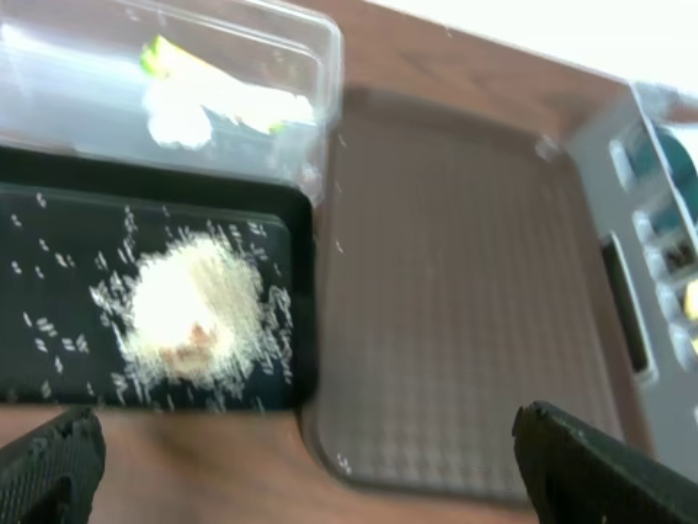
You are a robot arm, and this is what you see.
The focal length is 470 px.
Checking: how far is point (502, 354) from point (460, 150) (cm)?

23.1

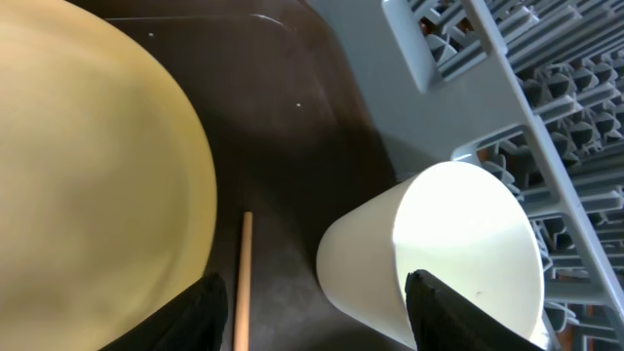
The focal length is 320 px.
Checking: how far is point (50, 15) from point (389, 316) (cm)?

18.1

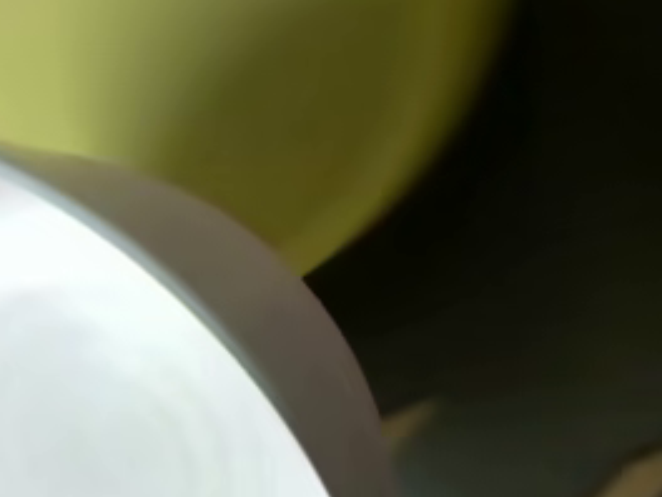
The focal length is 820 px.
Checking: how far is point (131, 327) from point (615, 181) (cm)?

12.5

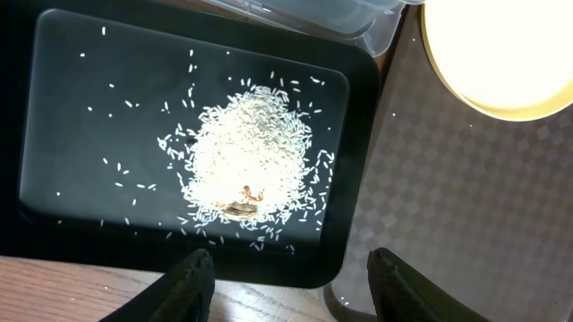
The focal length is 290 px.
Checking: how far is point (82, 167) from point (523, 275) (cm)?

42.3

